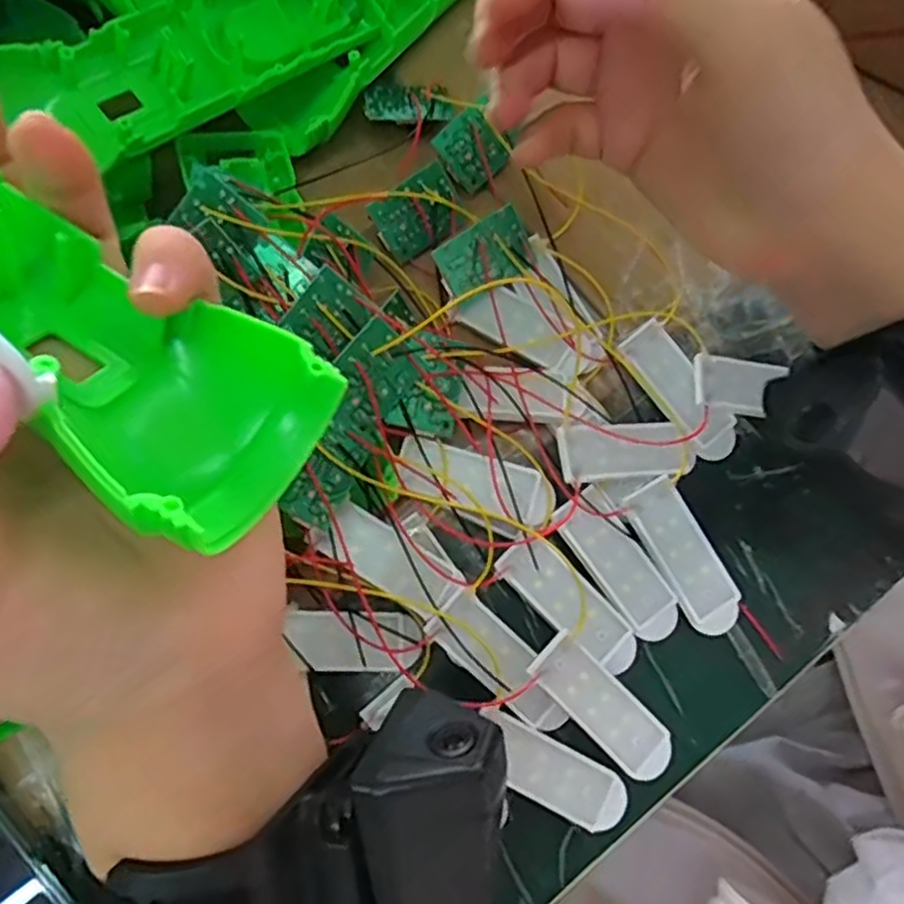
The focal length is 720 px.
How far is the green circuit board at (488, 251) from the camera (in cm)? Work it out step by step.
Endpoints: (443, 279), (527, 230)
True size ≈ 3.7 cm
Apparent size = √((527 - 443)² + (279 - 230)²) = 97 px
Distance from the camera = focal length · true size / apparent size = 720 · 3.7 / 97 = 27.5 cm
